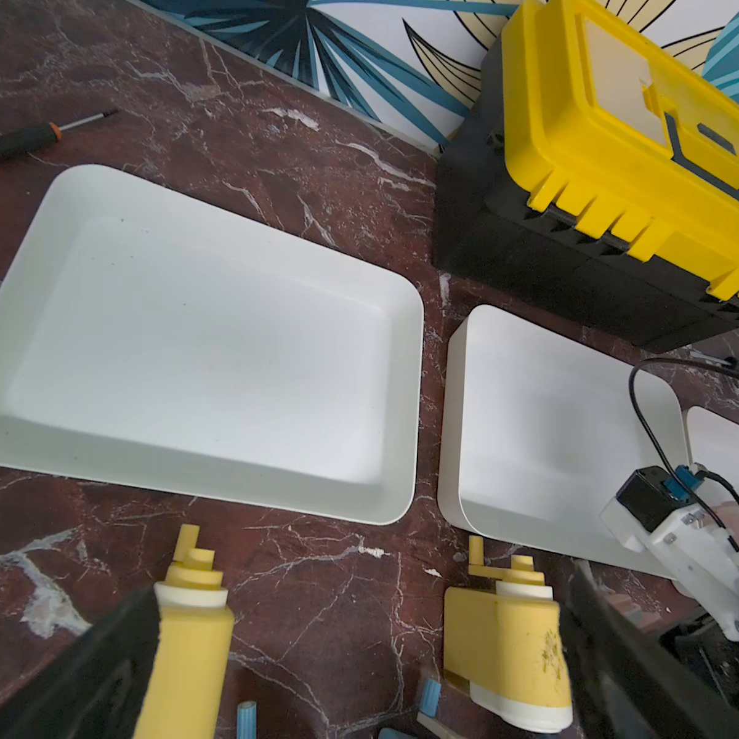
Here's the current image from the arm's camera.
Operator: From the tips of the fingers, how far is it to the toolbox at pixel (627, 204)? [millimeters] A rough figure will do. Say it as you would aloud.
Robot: Three hundred twenty-eight millimetres.
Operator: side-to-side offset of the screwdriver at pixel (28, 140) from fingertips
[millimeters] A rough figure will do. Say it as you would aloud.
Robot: Left by two hundred thirty-four millimetres.
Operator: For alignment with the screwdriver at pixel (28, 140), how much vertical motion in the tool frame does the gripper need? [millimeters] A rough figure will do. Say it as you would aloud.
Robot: Up by ninety-one millimetres.
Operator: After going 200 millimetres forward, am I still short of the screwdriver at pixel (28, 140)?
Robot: Yes.
